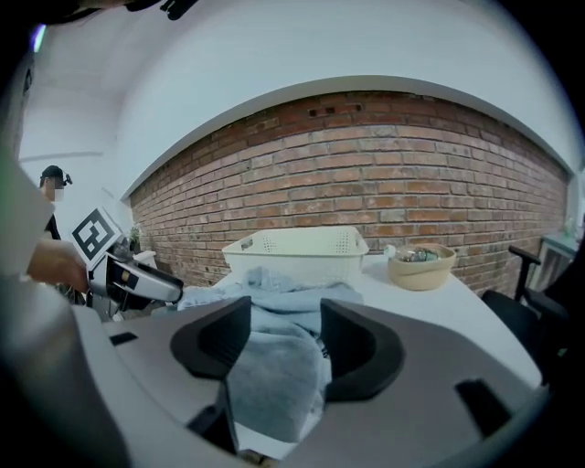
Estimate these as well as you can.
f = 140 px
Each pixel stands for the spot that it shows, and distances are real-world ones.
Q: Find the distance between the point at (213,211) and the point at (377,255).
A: 33.9 in.
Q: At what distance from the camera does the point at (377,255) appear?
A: 19.9 in.
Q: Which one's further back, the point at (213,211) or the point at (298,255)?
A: The point at (213,211).
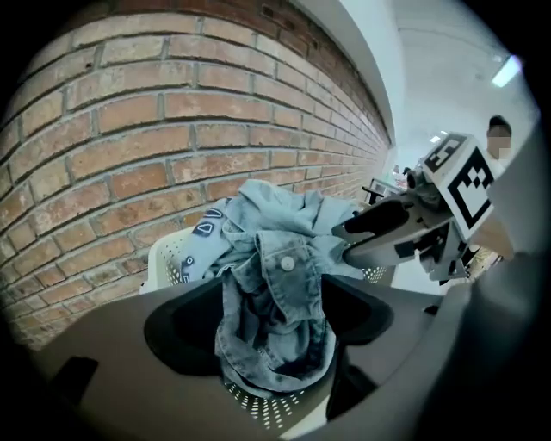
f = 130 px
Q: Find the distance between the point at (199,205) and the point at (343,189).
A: 35.1 in.
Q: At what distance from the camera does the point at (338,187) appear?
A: 29.7 in.
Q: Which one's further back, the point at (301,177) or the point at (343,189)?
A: The point at (343,189).
